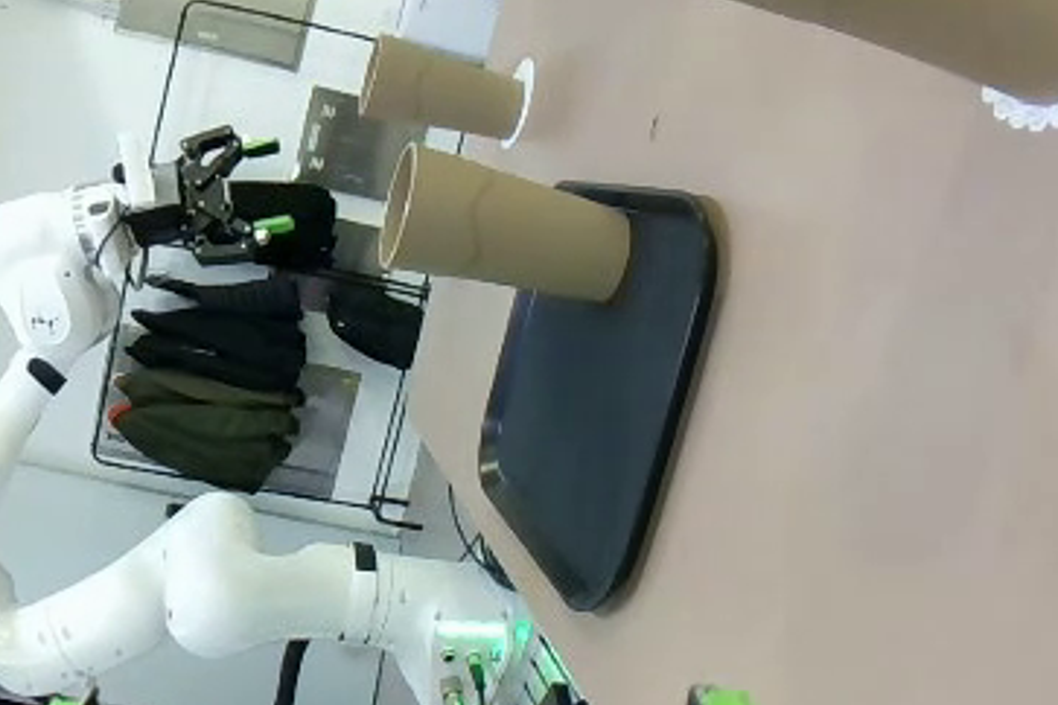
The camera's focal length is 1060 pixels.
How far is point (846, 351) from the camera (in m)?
0.436
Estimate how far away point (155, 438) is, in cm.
427.9
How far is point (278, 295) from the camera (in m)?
4.265
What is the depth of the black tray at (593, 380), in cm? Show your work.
Actual size: about 26.5 cm
Edge pixels: (543, 569), (646, 190)
Size in the image = sqrt((646 - 543)^2 + (569 - 190)^2) = 393 px
Distance from the camera = focal length * actual size / size in the image = 1060 * 26.5 / 393 = 71.5 cm
